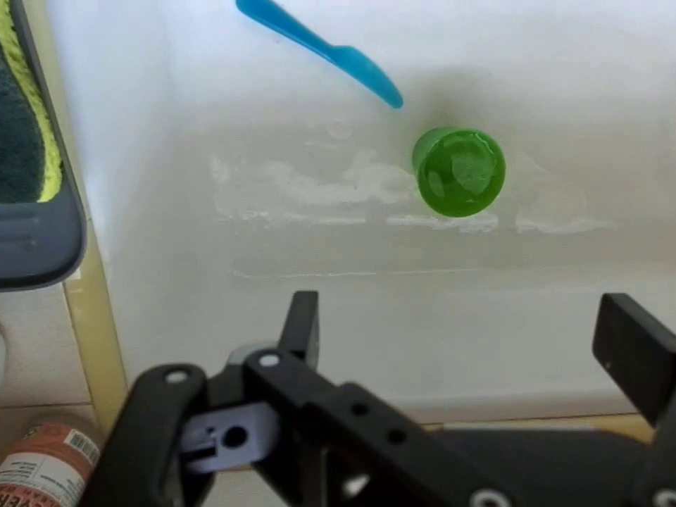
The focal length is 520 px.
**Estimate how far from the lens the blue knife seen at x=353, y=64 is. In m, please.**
roughly 0.470 m

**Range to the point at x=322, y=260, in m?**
roughly 0.532 m

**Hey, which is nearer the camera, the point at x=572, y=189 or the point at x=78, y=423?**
the point at x=78, y=423

